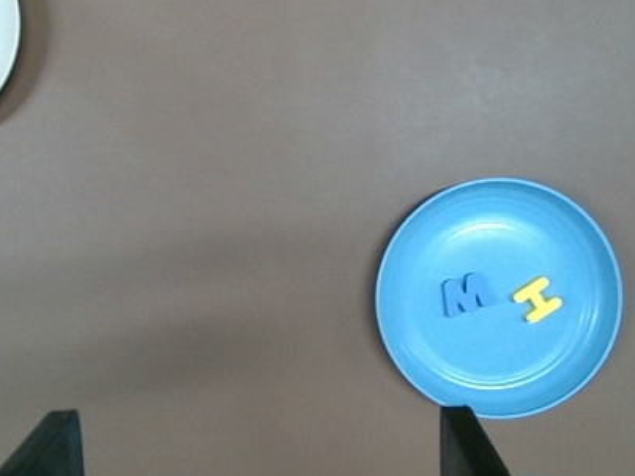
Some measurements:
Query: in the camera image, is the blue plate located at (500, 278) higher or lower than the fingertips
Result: higher
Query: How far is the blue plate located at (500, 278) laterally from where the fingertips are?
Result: 0.180 metres right
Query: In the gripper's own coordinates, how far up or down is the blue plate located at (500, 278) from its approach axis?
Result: 0.050 metres down
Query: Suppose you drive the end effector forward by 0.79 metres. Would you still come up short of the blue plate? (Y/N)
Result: N
